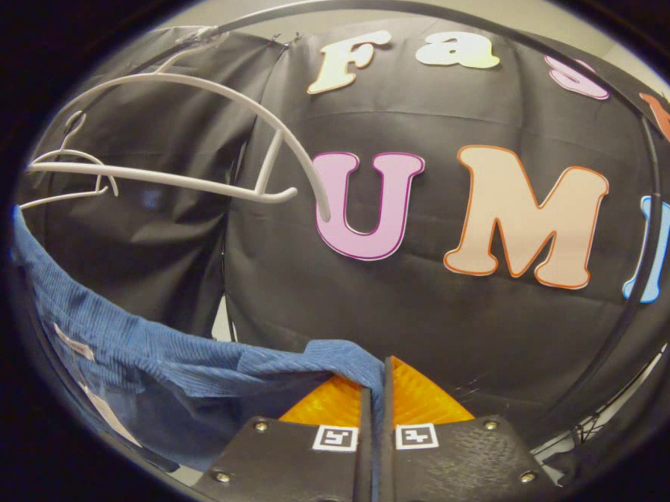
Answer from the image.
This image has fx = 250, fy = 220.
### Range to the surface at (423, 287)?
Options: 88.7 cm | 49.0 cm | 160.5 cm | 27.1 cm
49.0 cm

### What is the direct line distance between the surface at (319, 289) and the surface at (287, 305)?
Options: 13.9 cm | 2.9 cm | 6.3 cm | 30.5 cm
13.9 cm

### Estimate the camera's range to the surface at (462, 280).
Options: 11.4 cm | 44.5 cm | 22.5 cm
44.5 cm

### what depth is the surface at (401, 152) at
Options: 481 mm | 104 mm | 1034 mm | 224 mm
481 mm

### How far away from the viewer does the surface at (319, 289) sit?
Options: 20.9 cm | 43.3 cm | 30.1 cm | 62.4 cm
62.4 cm

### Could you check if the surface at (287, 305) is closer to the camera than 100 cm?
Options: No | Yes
Yes

